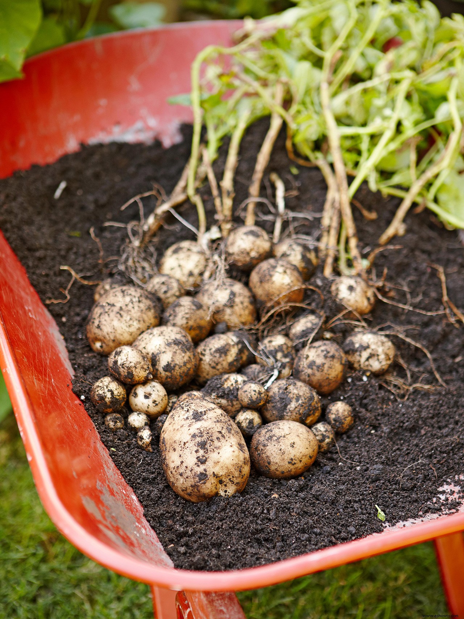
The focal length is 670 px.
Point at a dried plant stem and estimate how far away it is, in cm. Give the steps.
Location: (265, 155)
Endpoints: (246, 225), (282, 84)
Size in the image = sqrt((282 - 246)**2 + (225 - 84)**2) = 146 px
True size ~ 20.6 cm
Depth = focal length * true size / size in the image = 670 * 20.6 / 146 = 94.5 cm
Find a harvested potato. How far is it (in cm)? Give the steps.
Location: (203, 451)
Endpoints: (178, 400), (223, 496)
Size in the image = sqrt((223 - 178)**2 + (496 - 400)**2) = 106 px
True size ~ 10.3 cm
Depth = focal length * true size / size in the image = 670 * 10.3 / 106 = 65.1 cm
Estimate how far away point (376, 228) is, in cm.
95.7
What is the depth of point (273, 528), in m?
0.635
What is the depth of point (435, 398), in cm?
77.5
